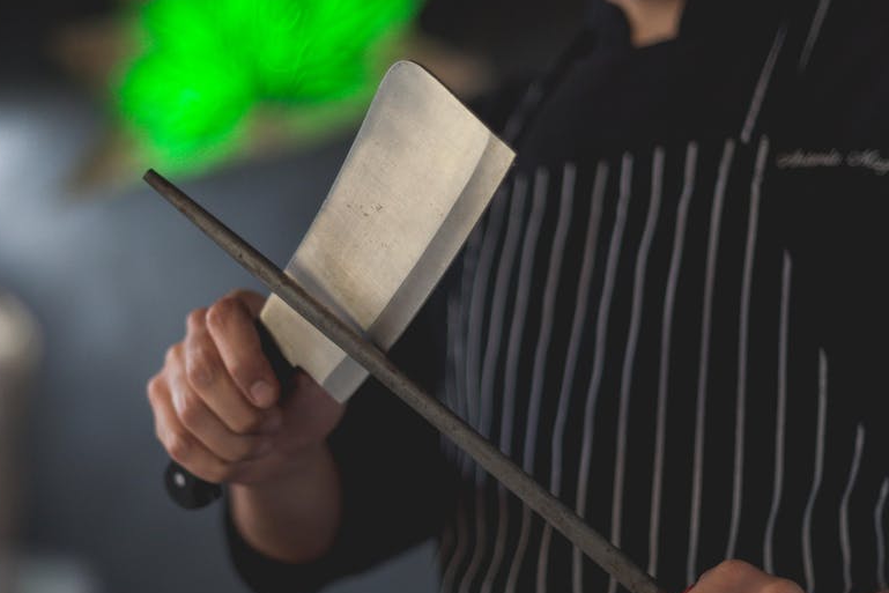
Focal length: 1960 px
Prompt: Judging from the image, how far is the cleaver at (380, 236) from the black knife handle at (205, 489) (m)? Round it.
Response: It's about 0.23 m.

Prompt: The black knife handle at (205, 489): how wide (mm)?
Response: It's about 31 mm across.

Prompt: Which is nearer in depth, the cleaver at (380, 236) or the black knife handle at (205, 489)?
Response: Pretty sure it's the cleaver.

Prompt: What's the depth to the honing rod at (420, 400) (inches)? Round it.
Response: Around 34 in.

